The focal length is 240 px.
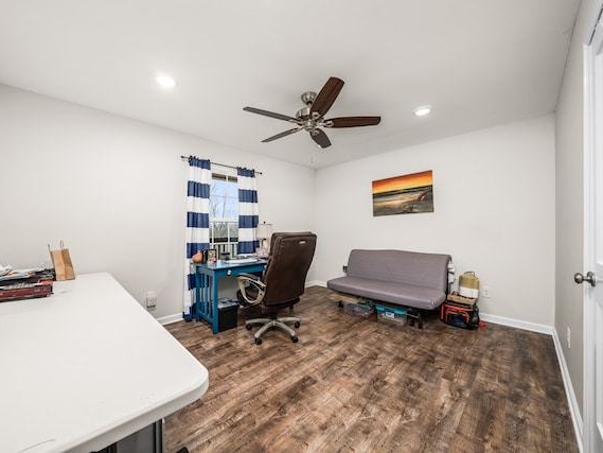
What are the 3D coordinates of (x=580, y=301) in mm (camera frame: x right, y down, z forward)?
(1689, 457, 1525)

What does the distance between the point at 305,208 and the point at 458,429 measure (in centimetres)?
378

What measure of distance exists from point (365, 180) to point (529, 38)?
2.66 meters

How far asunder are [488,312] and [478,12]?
123 inches

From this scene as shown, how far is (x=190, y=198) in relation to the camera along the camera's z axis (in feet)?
10.0

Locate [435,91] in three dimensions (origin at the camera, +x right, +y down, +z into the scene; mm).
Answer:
(1249, -1270, 2304)

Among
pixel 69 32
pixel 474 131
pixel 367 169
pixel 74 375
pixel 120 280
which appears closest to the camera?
pixel 74 375

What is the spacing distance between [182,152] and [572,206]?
3768 mm

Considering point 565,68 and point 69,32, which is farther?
point 565,68

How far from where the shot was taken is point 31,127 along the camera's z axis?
84.0 inches

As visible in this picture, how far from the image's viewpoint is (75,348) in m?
0.82

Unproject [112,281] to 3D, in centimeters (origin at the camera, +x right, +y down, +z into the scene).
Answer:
(-161, 47, 196)

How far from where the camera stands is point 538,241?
9.18ft

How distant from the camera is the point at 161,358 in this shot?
0.75 meters

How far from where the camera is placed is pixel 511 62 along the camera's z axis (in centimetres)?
191

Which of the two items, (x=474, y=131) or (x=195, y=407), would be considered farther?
(x=474, y=131)

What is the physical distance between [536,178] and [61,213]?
505cm

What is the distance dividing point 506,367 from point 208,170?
3.77 meters

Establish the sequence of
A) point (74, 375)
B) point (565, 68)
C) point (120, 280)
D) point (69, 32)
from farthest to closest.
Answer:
point (120, 280) > point (565, 68) > point (69, 32) > point (74, 375)

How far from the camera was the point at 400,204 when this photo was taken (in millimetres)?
3810

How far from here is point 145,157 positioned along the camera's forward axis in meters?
2.80

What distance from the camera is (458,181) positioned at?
131 inches
